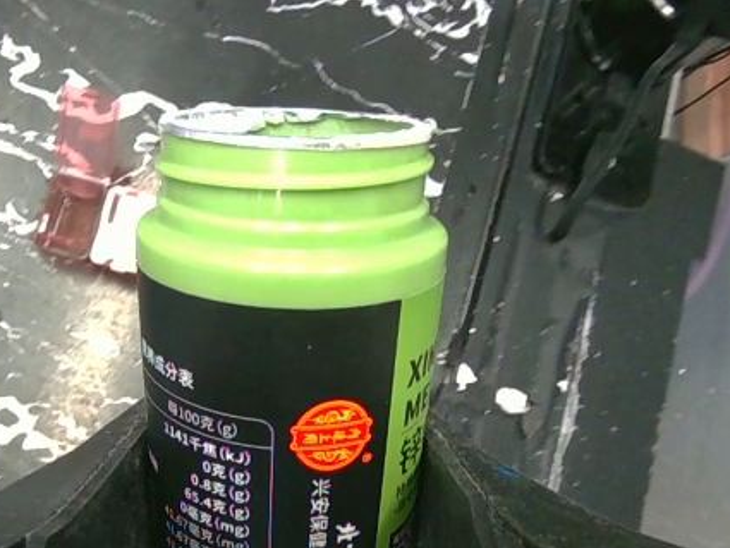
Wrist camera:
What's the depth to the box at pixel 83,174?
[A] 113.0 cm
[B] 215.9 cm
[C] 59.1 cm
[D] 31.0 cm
D
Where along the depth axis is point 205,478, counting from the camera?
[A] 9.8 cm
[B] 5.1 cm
A
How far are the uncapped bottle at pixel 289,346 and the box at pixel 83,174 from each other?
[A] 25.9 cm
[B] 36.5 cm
A
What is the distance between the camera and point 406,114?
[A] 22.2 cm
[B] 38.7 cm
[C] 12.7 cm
B
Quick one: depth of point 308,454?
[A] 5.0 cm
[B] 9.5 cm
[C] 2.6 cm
B
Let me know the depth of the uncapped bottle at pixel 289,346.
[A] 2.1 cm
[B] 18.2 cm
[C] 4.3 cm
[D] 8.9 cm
D
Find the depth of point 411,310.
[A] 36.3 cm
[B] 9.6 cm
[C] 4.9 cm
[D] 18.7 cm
B
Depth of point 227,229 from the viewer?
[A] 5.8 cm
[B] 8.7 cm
B
